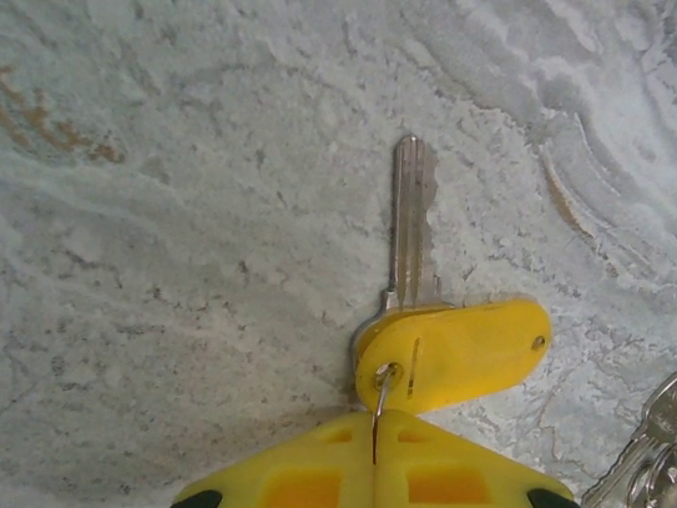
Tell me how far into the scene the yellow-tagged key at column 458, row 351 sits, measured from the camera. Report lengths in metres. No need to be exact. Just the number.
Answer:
0.10
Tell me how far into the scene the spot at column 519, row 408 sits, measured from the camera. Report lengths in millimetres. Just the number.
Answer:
118
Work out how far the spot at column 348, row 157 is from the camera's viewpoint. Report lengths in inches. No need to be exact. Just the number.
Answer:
3
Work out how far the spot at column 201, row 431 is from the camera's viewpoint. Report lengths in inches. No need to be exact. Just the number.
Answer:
4
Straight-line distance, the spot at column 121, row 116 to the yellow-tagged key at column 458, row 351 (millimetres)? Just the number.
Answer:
73
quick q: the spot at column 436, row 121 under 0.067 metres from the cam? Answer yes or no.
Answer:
no
